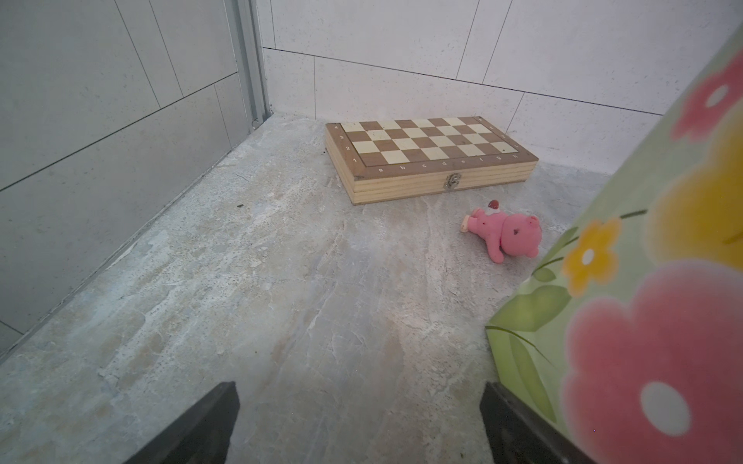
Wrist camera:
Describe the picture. A folded chess box and a small pink animal figure sit on a grey stone-look surface by tiled walls, with a floral-patterned item on the right and dark gripper fingers at the bottom.
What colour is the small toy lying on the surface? Pink.
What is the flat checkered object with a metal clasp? It is a folded wooden chess box.
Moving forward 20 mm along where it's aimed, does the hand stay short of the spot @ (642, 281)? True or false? false
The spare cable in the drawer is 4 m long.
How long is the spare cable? The spare cable is 4 m long.
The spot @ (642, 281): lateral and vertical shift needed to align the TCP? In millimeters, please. 92 mm to the right, then 41 mm up
